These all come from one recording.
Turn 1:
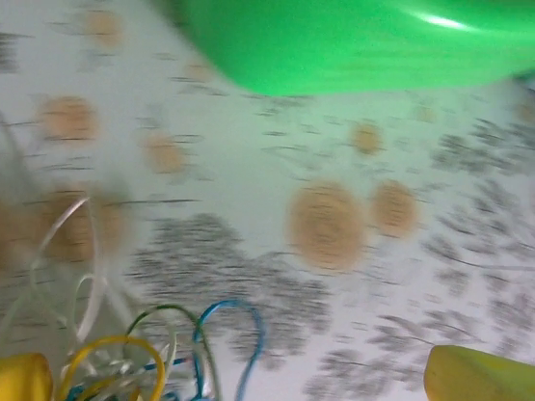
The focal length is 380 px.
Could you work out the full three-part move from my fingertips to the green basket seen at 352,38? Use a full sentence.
Expressed in the hand's own frame, the displacement to the green basket seen at 352,38 is 3.3 centimeters to the right, 7.5 centimeters up and 4.9 centimeters forward.
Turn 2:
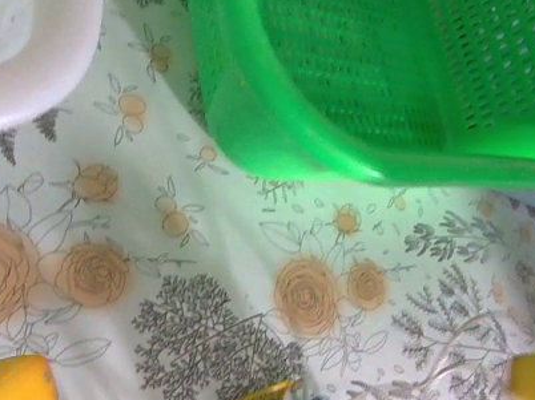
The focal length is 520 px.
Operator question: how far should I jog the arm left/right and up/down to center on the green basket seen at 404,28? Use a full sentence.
For a straight-on approach to the green basket seen at 404,28, shift the end effector 7.3 centimeters to the right and 1.0 centimeters up.
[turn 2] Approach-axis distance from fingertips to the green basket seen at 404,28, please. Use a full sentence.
In the gripper's forward direction, the gap from the tips to the green basket seen at 404,28 measures 33.5 centimeters.
